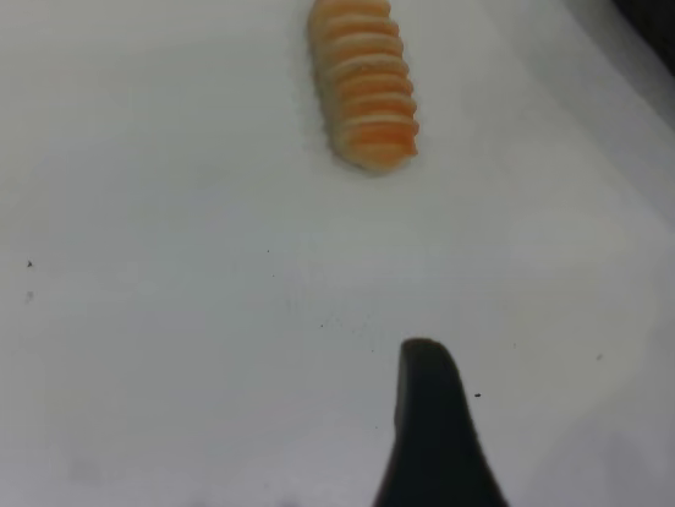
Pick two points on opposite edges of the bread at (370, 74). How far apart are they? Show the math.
True span ~ 6.4 cm
Endpoints: (318, 87), (407, 66)
Apparent span = sqrt((407 - 318)**2 + (87 - 66)**2) = 91 px
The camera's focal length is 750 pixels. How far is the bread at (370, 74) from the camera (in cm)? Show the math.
Distance = focal length * true span / apparent span = 750 * 6.4 / 91 = 52.7 cm
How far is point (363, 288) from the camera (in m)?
0.50
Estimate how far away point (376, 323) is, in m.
0.49
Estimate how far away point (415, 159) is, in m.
0.53
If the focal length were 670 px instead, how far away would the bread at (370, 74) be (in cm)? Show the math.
Distance = focal length * true span / apparent span = 670 * 6.4 / 91 = 47.1 cm
